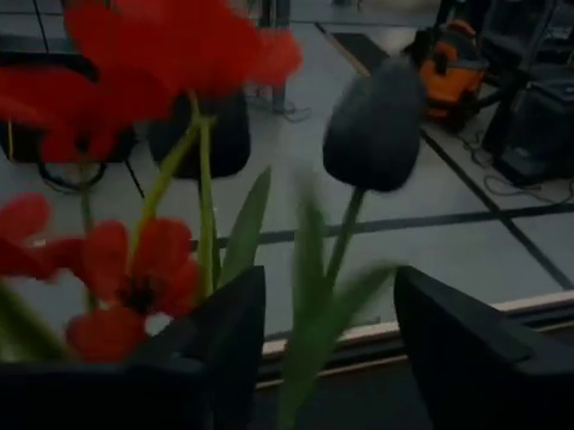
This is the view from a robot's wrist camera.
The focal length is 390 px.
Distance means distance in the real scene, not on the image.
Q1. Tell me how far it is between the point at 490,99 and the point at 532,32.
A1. 1.02 meters.

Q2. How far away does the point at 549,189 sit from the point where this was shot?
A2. 2.33 meters.

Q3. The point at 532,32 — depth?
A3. 3.13 meters.

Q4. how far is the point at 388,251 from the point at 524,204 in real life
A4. 0.99 meters.

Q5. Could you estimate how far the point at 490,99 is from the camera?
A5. 2.69 meters.

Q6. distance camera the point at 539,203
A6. 2.20 meters.

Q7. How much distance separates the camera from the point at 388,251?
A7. 1.81 meters.

